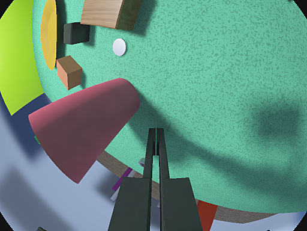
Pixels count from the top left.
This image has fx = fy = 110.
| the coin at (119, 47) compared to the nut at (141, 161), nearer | The coin. |
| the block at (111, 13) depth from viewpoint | 5.7 cm. |
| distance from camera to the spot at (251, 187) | 10.5 cm. |
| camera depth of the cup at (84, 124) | 6.4 cm. |
